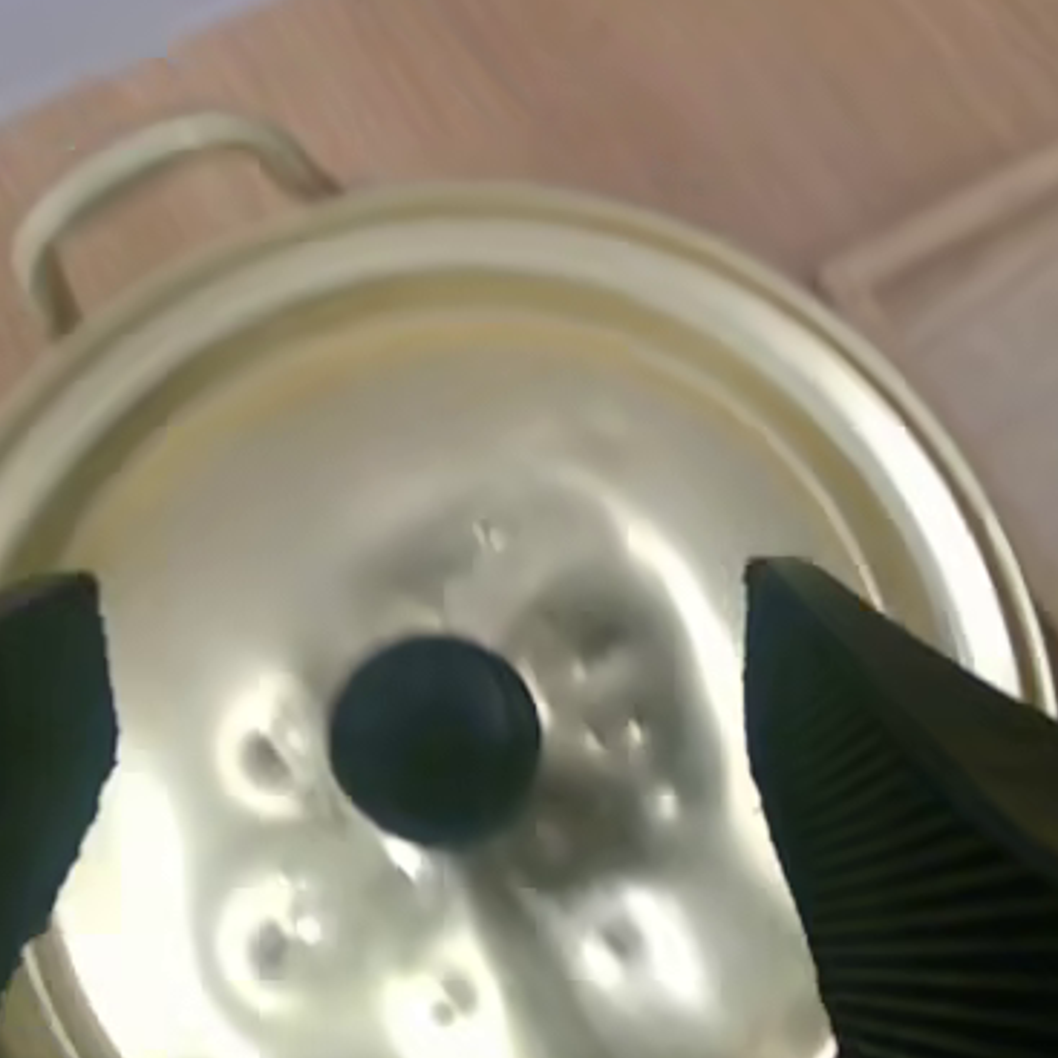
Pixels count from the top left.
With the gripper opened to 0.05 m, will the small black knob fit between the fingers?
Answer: Yep.
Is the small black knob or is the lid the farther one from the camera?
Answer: The lid.
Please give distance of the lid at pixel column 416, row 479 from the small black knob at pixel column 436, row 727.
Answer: 0.048 m.
